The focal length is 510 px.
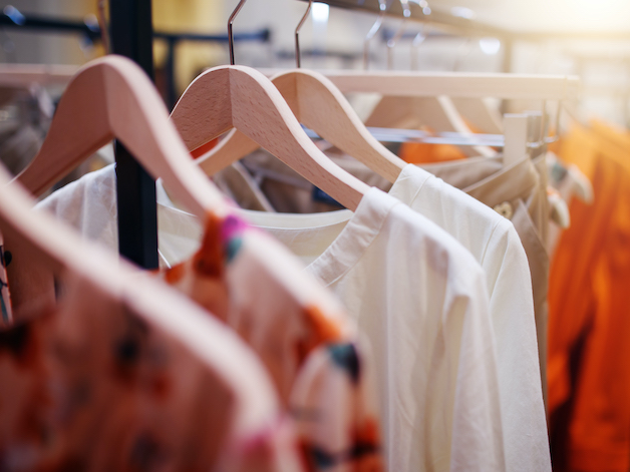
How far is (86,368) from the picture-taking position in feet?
0.76

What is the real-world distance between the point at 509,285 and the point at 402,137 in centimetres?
38

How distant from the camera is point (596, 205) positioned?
3.25 ft

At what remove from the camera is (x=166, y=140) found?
28 centimetres

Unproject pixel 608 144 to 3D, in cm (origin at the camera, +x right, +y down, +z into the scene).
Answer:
(63, -20, 107)

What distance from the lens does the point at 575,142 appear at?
104 centimetres

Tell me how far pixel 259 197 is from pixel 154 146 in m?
0.46

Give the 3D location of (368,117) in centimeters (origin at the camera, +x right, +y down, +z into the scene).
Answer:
(10, -22, 92)

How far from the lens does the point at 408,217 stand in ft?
1.25

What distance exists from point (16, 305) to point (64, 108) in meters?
0.23

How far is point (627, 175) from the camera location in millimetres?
974

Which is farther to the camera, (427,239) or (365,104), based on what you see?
(365,104)

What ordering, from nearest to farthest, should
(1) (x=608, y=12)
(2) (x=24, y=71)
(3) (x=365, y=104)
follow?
(2) (x=24, y=71), (3) (x=365, y=104), (1) (x=608, y=12)

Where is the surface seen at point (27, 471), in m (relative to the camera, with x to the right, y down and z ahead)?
(-0.14, 0.11, 0.24)

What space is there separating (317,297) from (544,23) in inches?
118

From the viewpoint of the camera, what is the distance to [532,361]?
419mm

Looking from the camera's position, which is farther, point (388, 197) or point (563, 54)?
point (563, 54)

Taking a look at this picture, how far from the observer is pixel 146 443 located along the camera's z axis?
219 millimetres

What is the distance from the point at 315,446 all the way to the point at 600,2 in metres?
3.03

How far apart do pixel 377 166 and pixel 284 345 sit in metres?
0.29

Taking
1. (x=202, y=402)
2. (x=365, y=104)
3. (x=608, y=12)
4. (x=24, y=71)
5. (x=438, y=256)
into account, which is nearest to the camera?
(x=202, y=402)

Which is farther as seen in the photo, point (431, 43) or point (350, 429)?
point (431, 43)

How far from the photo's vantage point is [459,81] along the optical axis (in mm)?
641
